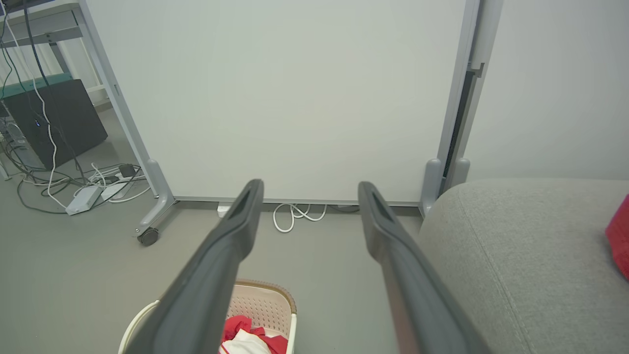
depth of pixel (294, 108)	687 millimetres
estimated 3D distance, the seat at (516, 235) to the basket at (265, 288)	438 millimetres
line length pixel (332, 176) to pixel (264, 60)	394 millimetres
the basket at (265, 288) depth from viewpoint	494 millimetres
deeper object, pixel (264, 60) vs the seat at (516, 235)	Pixel (264, 60)
